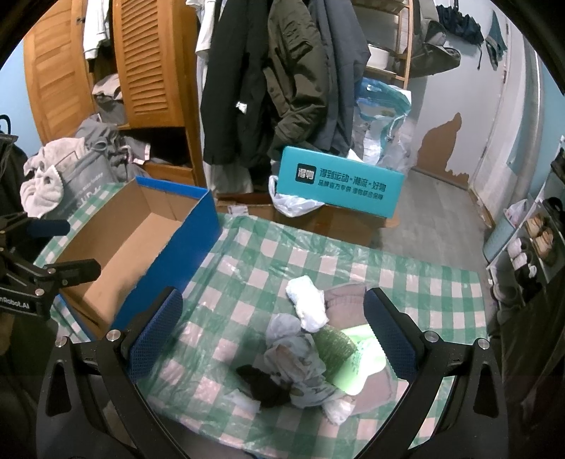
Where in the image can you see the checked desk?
(247, 268)
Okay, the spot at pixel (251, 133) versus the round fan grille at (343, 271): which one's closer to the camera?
Not in frame
